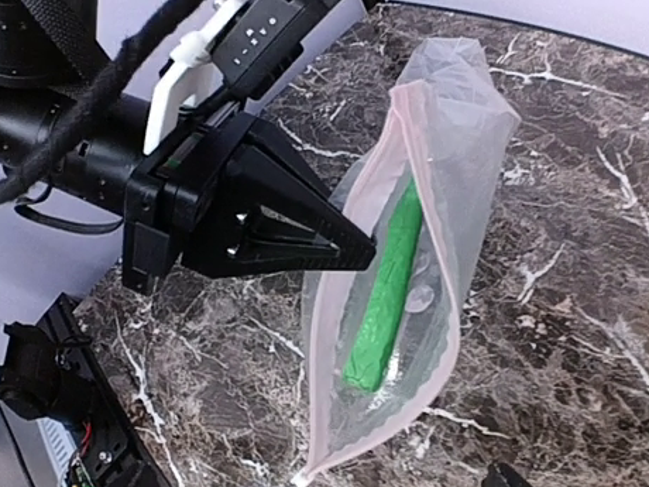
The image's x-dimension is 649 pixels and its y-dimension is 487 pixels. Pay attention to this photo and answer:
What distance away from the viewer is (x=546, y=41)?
55.0cm

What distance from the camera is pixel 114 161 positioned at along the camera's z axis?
193mm

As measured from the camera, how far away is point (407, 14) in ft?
2.30

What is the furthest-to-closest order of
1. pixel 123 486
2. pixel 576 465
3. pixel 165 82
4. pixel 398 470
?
pixel 398 470 → pixel 576 465 → pixel 165 82 → pixel 123 486

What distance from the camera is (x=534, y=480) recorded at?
0.30 meters

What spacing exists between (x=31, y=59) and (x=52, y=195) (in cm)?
50.0

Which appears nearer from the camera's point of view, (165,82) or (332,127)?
(165,82)

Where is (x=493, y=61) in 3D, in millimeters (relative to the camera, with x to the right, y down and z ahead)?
(217, -234, 567)

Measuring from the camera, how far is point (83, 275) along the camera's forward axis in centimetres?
66.9

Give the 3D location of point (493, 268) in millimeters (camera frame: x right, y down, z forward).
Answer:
(151, 23, 416)

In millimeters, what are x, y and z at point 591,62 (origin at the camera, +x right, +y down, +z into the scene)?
(325, -219, 498)

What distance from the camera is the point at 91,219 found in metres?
0.65

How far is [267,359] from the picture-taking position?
45.9 cm

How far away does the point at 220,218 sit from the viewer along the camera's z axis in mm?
204

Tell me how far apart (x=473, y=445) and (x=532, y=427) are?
0.158ft

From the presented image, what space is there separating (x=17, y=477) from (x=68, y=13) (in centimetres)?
60.3

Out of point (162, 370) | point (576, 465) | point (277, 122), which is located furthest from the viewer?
point (277, 122)

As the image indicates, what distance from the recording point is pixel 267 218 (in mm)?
229

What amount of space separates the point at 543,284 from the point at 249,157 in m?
0.30

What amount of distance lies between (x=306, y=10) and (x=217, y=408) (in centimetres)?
39.6

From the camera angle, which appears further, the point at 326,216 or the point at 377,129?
the point at 377,129

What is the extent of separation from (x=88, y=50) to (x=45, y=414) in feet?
1.37

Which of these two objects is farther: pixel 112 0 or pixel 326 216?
pixel 112 0
